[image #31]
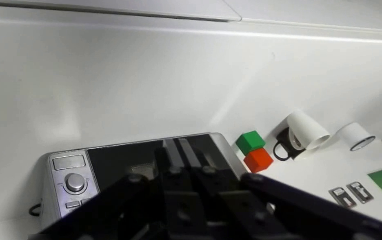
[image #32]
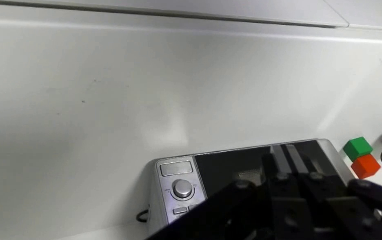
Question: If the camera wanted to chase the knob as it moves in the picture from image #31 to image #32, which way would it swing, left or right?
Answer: Right.

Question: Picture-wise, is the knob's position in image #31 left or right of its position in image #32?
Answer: Left.

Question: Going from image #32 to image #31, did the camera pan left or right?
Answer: Right.

